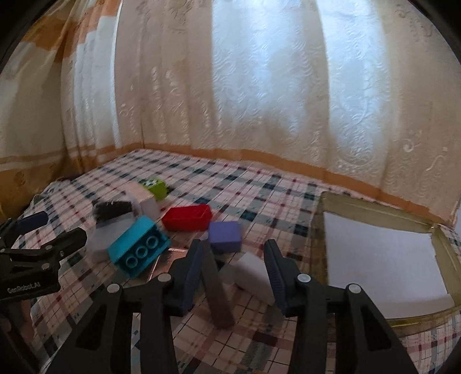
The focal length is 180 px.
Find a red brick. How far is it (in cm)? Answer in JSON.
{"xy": [187, 218], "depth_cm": 21.9}
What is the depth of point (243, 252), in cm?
20.8
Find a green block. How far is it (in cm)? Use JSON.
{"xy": [157, 187], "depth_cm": 28.9}
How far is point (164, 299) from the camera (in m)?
0.06
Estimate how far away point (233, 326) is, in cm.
12.7
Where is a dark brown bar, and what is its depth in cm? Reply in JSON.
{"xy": [217, 293], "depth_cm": 14.1}
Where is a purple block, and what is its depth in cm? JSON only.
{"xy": [225, 237], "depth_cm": 20.4}
